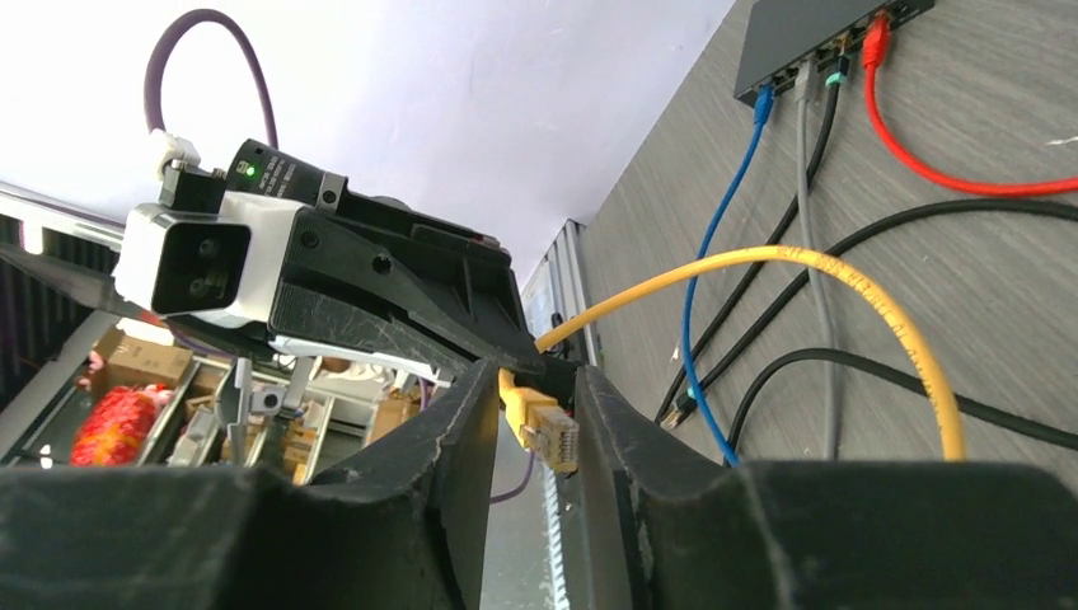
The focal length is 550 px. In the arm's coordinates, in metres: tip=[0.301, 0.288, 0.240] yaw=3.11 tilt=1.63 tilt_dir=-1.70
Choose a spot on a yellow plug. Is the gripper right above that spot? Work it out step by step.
Yellow plug: at (544, 428)
Spot straight below the gripper: (1008, 544)
Error right in the image ≈ -0.001 m
Error up in the image ≈ -0.017 m (as if seen from straight overhead; perspective puts the point's pixel above the landing spot)
Image right, in the arm's axes = (cos(yaw), sin(yaw)) = (cos(3.11), sin(3.11)) = (-1.000, 0.032)
Image up, in the arm's axes = (-sin(yaw), cos(yaw)) = (-0.032, -1.000)
Move = error right × image right + error up × image up = -0.001 × (-1.000, 0.032) + (-0.017) × (-0.032, -1.000) = (0.002, 0.017) m
New position = tip + move = (0.301, 0.288) + (0.002, 0.017) = (0.303, 0.305) m
Length of the move = √(0.002² + 0.017²) = 0.017 m
Lined up (within 0.02 m)? 0.017 < 0.02, so yes
